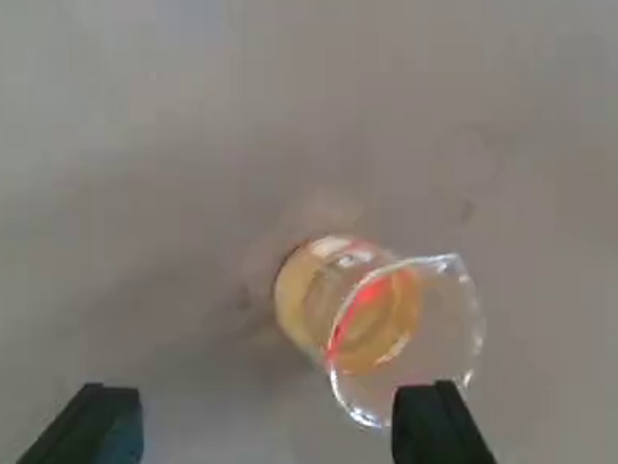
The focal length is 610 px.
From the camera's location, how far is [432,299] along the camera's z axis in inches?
12.09

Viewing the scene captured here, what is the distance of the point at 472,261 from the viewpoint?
1.257 ft

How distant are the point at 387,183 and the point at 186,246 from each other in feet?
0.393

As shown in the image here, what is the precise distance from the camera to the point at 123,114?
0.302 meters

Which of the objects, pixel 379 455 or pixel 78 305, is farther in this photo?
pixel 379 455

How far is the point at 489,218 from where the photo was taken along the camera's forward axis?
0.382 m

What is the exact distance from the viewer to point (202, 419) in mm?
344

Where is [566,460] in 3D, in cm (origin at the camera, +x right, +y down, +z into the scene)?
(18.3, 16.2, 43.8)

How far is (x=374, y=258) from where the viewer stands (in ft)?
0.942

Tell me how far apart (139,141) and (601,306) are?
1.073 feet

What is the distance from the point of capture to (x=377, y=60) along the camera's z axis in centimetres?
34.0

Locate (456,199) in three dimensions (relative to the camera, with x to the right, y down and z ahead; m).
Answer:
(0.090, -0.020, 0.371)

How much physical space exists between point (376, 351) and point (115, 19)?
21.6 centimetres

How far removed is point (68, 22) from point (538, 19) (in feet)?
0.889

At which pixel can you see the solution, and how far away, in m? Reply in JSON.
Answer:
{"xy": [347, 302], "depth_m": 0.258}

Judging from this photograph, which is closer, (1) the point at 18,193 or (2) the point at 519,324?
(1) the point at 18,193

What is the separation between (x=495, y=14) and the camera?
1.176ft

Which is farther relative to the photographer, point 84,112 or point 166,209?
point 166,209
